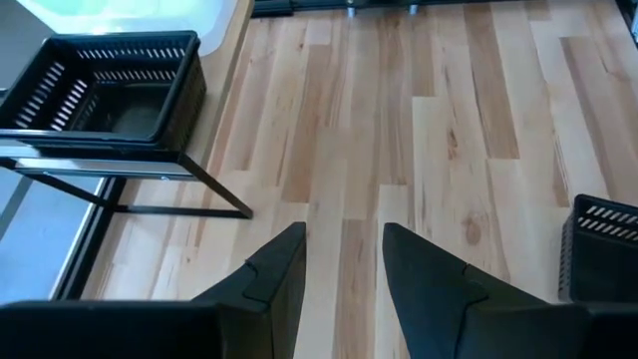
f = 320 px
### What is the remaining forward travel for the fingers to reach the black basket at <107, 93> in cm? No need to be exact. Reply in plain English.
25 cm ahead.

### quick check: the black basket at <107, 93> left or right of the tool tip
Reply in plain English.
From what I can see, left.

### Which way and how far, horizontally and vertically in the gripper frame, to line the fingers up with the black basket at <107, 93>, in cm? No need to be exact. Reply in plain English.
It's 24 cm to the left and 3 cm up.

